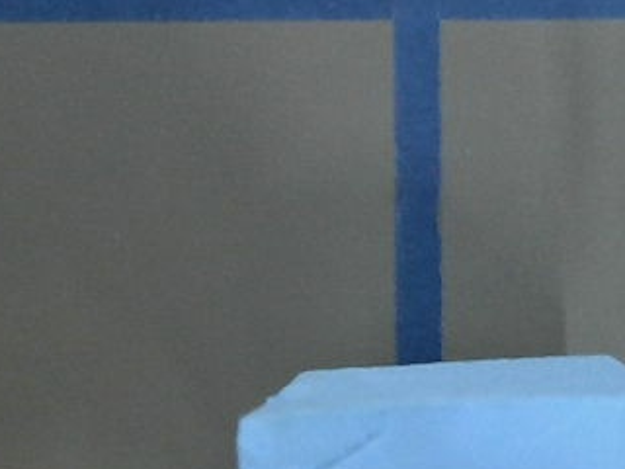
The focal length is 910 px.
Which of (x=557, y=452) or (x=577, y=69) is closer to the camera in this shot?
(x=557, y=452)

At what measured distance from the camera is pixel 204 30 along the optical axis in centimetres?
19.1

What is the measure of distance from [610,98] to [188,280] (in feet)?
0.32

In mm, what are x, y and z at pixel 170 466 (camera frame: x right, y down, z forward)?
(-29, 47, 195)

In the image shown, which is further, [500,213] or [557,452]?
[500,213]

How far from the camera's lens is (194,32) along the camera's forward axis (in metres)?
0.19

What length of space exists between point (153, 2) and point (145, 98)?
0.066ft

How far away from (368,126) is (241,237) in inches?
1.38

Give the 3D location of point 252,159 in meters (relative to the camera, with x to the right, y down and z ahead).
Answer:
(-0.012, -0.016, 0.191)

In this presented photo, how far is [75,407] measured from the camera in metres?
0.20

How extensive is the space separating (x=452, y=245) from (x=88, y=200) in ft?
0.25

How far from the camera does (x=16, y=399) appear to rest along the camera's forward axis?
0.649 ft

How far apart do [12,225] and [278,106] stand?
0.197ft

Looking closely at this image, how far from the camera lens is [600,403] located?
0.13 m

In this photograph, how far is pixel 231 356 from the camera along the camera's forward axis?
193 millimetres

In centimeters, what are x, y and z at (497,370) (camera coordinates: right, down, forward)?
(3.0, 2.2, 14.7)

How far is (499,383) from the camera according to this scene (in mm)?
138

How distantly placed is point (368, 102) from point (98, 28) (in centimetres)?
5.8

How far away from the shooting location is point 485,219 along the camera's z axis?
0.616 feet

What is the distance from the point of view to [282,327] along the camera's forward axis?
19.2 centimetres

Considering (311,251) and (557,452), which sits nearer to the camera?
(557,452)
